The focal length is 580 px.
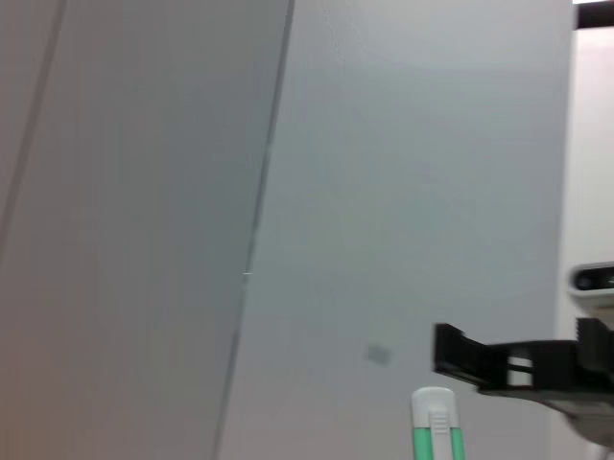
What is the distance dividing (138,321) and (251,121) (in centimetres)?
32.5

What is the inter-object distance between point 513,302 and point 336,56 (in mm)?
422

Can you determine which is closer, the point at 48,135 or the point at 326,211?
the point at 48,135

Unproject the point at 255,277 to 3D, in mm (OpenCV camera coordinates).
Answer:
(-63, 63, 818)

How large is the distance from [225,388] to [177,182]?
30.3cm

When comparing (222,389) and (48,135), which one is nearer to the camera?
(48,135)

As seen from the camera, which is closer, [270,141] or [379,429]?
[379,429]

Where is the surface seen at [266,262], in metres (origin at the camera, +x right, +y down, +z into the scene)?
(-0.049, 0.042, 0.818)

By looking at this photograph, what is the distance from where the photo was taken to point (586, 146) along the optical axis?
2.401 metres

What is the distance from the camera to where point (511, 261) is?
726mm

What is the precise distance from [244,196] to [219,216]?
0.067m

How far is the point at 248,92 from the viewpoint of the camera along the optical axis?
78.3 centimetres

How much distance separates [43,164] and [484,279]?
0.516 m

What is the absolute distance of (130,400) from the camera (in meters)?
0.607

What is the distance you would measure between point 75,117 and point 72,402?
25.4 cm

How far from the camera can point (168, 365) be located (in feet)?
2.178

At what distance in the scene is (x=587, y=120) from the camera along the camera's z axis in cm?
242.6

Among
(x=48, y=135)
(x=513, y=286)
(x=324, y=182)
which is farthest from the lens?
(x=324, y=182)

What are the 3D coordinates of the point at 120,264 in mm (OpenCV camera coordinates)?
(-178, 32, 578)

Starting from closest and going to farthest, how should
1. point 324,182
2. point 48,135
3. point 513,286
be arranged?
point 48,135
point 513,286
point 324,182

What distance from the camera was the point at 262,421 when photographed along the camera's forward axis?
0.768 metres

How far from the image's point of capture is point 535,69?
0.768 meters

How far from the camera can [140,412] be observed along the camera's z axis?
0.624 metres
